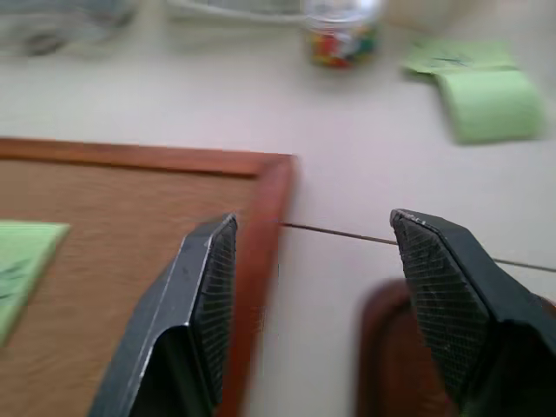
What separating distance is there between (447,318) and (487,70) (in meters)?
0.213

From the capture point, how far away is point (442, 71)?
0.227 meters

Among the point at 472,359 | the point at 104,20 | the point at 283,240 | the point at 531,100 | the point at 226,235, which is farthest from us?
the point at 104,20

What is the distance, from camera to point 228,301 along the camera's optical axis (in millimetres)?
81

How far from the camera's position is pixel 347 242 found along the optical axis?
162mm

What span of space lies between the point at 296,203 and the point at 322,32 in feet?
0.414

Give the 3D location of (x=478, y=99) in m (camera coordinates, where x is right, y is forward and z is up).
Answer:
(0.122, 0.201, 0.065)

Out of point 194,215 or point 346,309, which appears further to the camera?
point 194,215

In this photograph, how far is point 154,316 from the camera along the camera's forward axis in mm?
61

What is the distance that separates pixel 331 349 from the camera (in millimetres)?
134

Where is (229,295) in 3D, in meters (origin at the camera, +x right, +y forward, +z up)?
(-0.010, 0.083, -0.021)

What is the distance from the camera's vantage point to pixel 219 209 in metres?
0.181

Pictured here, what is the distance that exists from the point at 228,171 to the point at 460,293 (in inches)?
5.84

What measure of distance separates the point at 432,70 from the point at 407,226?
18.5 cm

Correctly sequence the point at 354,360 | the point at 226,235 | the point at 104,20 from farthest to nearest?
the point at 104,20 > the point at 354,360 > the point at 226,235

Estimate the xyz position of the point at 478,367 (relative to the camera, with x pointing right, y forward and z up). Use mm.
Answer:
(37, 61, -29)

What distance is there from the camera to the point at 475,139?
0.641 ft

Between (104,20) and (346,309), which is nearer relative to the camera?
(346,309)

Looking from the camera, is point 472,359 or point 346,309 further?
point 346,309

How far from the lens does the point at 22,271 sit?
0.595 feet

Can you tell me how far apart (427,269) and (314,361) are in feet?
0.239

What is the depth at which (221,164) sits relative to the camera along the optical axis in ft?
0.651

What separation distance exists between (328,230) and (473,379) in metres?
0.109
